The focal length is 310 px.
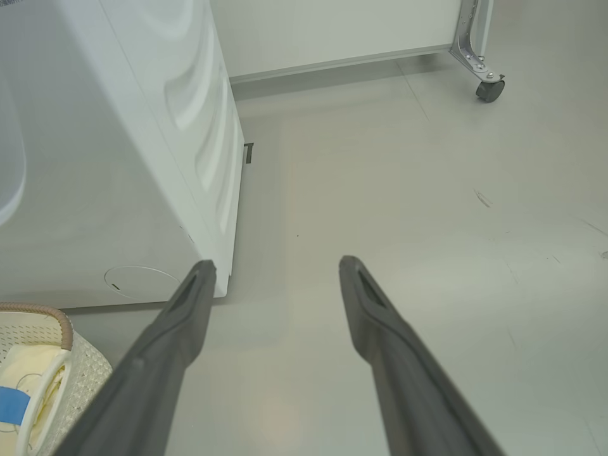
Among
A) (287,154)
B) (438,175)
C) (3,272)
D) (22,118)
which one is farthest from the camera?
(287,154)

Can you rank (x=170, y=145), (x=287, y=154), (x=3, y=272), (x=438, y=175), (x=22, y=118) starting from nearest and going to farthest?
1. (x=22, y=118)
2. (x=170, y=145)
3. (x=3, y=272)
4. (x=438, y=175)
5. (x=287, y=154)

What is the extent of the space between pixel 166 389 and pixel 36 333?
1.459ft

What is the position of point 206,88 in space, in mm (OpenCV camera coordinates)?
(-140, -199, 439)

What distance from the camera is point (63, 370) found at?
30.7 cm

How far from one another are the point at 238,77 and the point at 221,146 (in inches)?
16.62

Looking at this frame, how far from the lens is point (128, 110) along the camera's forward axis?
0.234 m

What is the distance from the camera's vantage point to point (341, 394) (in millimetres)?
397

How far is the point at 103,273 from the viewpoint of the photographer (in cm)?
38.8

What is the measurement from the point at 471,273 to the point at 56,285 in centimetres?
59.5

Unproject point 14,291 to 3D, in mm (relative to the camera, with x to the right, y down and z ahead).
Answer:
(-416, 91, 412)

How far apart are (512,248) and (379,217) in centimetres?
20.5

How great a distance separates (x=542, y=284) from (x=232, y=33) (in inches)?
31.13

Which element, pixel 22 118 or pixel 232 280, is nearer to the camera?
pixel 22 118

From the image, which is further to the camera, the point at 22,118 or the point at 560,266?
the point at 560,266

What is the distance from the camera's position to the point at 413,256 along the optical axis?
515 millimetres

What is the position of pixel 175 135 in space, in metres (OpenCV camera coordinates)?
(-0.135, -0.097, 0.320)

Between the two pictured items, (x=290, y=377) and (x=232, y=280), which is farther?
(x=232, y=280)

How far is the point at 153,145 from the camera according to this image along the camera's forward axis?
0.270 metres

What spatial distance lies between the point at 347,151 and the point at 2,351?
0.699 meters

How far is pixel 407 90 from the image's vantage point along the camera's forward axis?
0.826m

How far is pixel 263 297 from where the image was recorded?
48.9 centimetres

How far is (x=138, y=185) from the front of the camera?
27.4 cm
